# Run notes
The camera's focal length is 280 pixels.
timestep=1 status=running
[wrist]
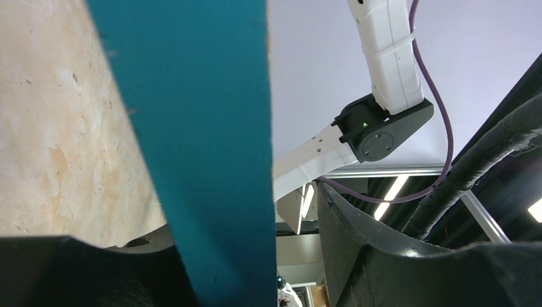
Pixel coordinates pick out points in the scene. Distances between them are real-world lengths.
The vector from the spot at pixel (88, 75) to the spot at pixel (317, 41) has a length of 557 millimeters.
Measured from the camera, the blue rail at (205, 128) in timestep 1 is 50 millimeters away.
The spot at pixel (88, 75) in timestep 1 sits 196 millimeters from the camera.
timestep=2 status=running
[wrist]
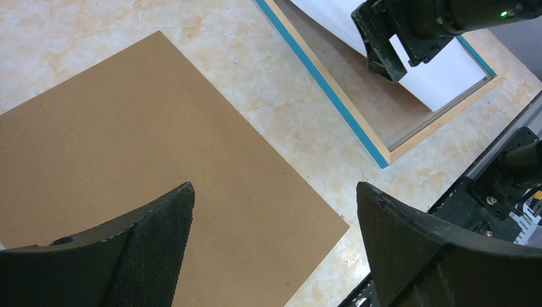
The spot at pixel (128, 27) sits 416 millimeters from the camera.
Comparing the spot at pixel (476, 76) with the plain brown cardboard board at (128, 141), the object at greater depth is the spot at pixel (476, 76).
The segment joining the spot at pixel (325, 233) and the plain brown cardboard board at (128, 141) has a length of 287 millimeters.
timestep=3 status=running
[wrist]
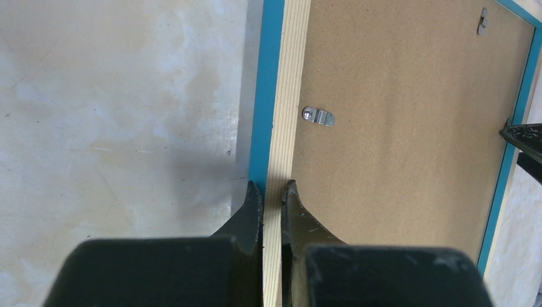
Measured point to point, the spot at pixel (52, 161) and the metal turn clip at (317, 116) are 128 millimeters apart.
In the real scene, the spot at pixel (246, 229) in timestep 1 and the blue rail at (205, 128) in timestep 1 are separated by 26 millimeters, point to point.
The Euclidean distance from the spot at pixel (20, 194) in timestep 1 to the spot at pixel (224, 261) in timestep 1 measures 128 millimeters.
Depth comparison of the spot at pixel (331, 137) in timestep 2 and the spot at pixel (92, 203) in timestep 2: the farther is the spot at pixel (331, 137) in timestep 2.
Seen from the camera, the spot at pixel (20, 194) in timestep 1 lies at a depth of 130 millimeters.
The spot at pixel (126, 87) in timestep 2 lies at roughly 382 millimeters from the camera.
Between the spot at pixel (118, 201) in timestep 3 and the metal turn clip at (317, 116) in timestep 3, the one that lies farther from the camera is the metal turn clip at (317, 116) in timestep 3.
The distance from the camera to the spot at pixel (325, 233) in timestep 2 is 369 millimeters.
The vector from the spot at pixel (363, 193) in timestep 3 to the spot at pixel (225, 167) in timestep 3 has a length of 111 millimeters.
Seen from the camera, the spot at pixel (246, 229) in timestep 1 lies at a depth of 63 millimeters.
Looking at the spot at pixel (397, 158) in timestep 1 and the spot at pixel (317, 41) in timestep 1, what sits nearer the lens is the spot at pixel (317, 41) in timestep 1.
